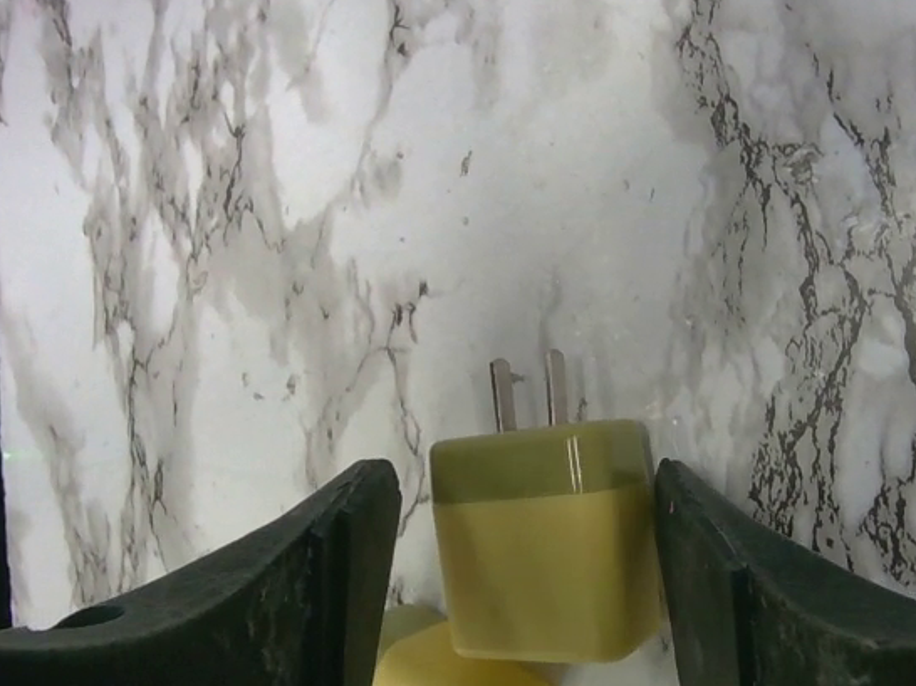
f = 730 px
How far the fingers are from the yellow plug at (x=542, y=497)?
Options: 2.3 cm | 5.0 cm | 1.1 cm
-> 1.1 cm
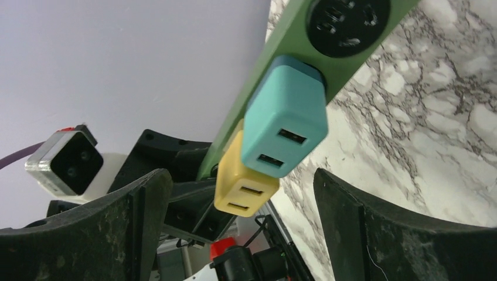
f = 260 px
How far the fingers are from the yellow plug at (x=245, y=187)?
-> 2.2 cm
